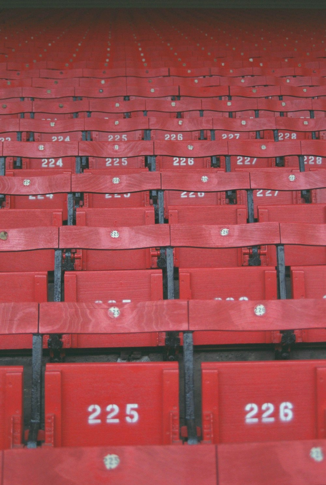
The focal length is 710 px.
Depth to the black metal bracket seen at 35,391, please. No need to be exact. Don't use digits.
two hundred sixteen centimetres
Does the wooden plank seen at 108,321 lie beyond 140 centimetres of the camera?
yep
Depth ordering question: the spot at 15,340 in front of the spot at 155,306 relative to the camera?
nope
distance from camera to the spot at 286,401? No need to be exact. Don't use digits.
two hundred eighteen centimetres
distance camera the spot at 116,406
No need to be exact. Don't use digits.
two hundred sixteen centimetres
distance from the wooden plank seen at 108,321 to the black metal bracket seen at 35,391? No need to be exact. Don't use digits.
thirty centimetres
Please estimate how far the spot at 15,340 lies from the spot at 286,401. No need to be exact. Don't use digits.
one hundred six centimetres
